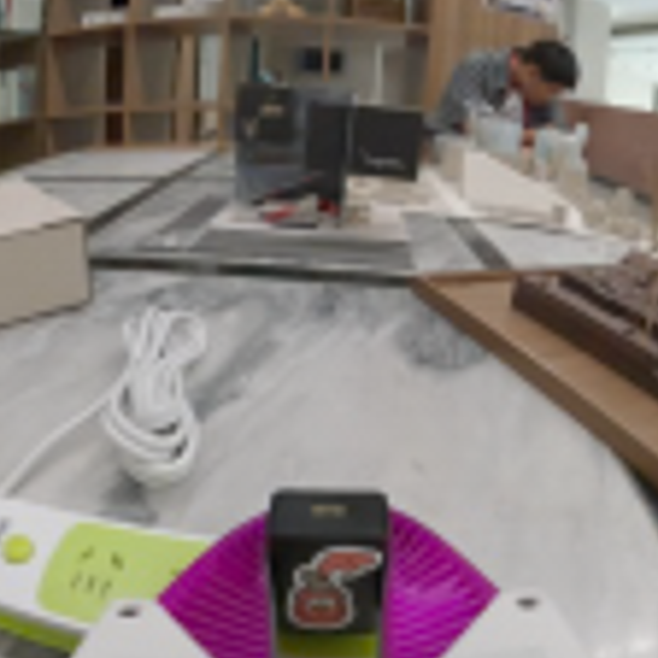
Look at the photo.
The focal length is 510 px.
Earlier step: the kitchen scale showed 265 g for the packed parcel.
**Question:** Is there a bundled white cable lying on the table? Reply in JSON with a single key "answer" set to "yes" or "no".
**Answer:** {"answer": "yes"}

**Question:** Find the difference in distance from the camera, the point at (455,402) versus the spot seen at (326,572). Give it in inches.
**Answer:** About 9.5 inches

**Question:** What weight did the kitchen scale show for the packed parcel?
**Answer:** The scale showed 265 g for the packed parcel.

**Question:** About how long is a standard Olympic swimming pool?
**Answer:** A standard Olympic swimming pool is 50 metres long.

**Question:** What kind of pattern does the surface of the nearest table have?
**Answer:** It has a marble-like pattern of grey streaks on a pale background.

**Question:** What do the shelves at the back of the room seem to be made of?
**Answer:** They seem to be made of wood.

